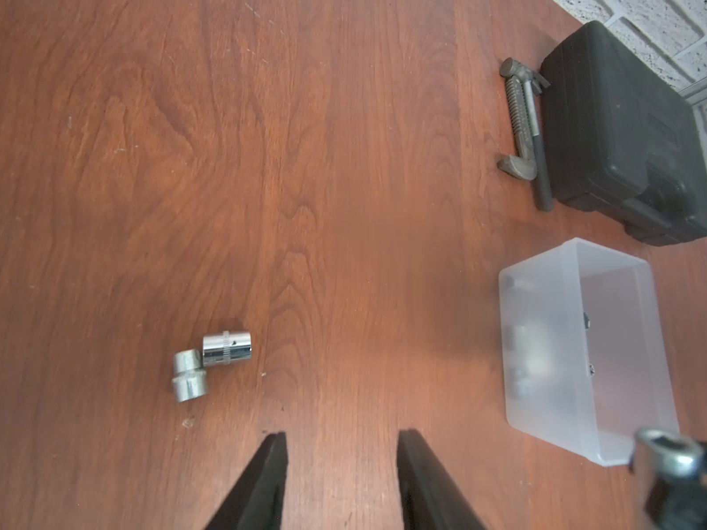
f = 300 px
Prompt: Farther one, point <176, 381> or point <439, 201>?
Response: point <439, 201>

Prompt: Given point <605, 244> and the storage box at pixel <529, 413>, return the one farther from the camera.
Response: point <605, 244>

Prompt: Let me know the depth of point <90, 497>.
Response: 13.5 cm

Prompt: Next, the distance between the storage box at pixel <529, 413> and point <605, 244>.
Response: 27.0 cm

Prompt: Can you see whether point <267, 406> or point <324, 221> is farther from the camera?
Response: point <324, 221>

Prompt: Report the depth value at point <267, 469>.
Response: 7.1 cm

